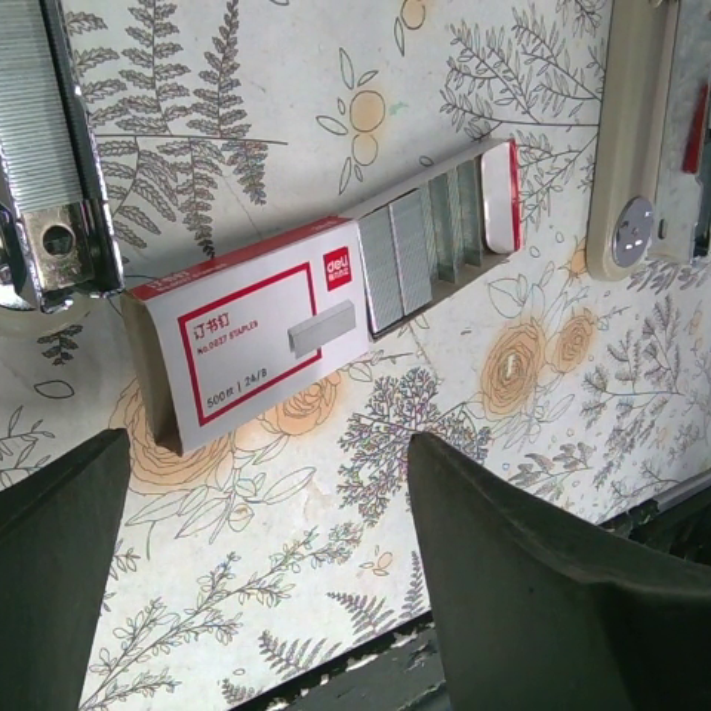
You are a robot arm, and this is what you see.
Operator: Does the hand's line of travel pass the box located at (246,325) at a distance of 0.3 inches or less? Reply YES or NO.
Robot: NO
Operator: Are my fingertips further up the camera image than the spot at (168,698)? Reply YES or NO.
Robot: YES
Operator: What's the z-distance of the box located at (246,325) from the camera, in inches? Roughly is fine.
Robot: 6 inches
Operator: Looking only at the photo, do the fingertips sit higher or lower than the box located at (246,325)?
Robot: lower
